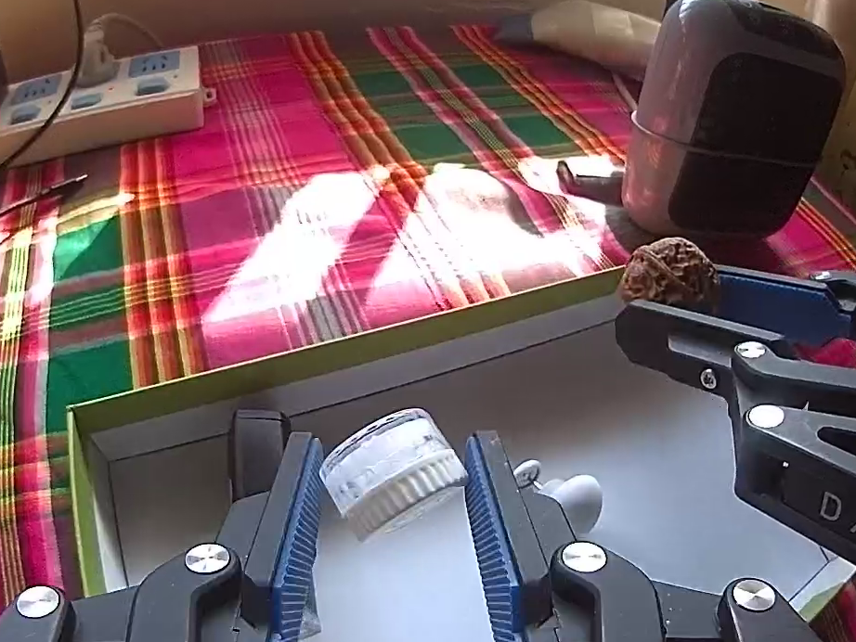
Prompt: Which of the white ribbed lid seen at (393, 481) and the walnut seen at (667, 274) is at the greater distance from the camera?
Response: the walnut

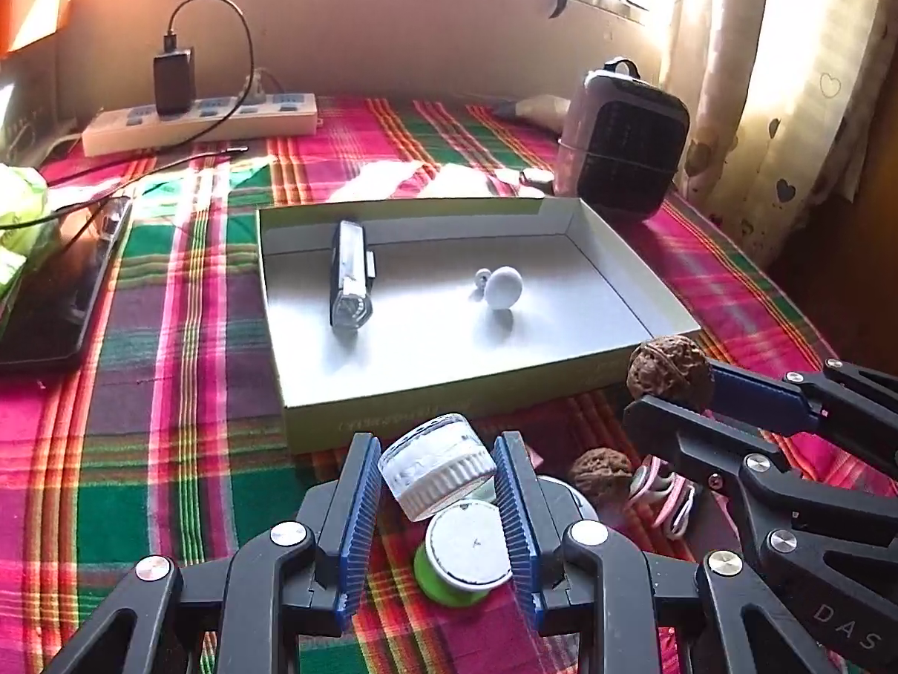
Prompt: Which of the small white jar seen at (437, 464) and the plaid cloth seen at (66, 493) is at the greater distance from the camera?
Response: the plaid cloth

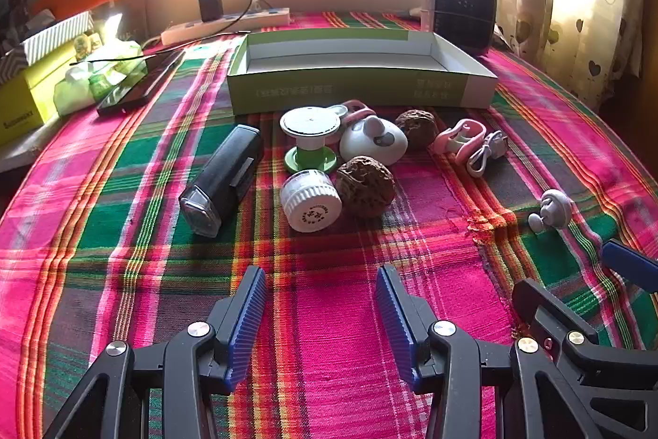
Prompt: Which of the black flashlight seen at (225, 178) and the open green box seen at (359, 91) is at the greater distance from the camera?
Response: the open green box

